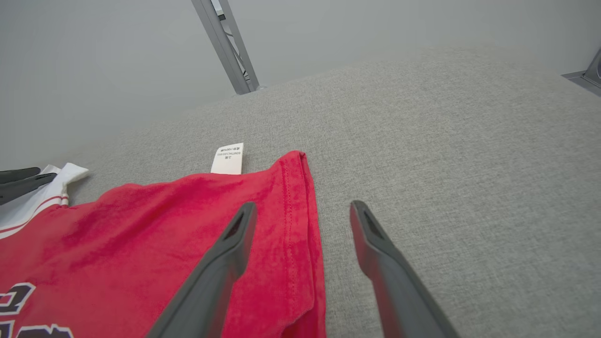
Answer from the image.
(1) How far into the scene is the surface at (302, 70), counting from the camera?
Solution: ~60.7 cm
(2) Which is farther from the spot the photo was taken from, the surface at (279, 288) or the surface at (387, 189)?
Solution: the surface at (387, 189)
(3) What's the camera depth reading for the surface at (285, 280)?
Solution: ~13.6 cm
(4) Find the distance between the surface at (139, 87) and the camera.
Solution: ~59.0 cm
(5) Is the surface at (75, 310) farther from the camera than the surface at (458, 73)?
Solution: no
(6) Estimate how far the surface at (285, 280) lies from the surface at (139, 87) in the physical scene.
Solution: ~66.6 cm
